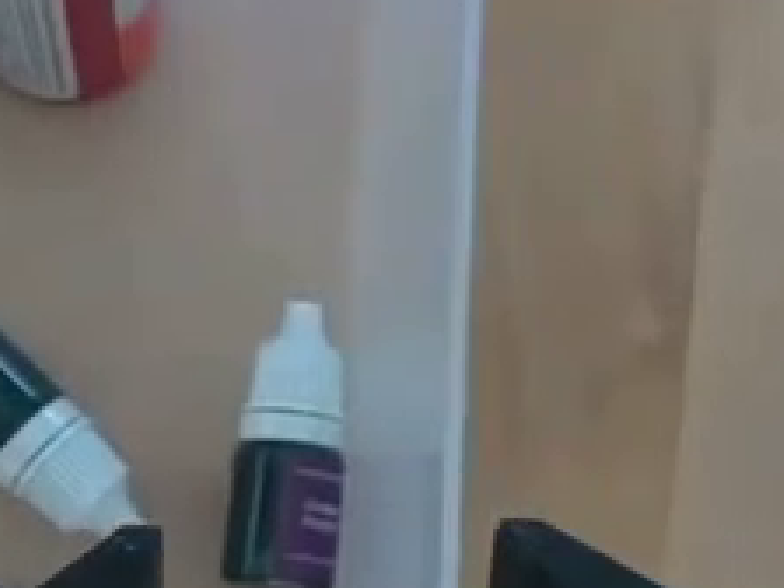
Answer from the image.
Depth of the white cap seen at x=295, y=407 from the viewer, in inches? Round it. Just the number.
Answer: 7
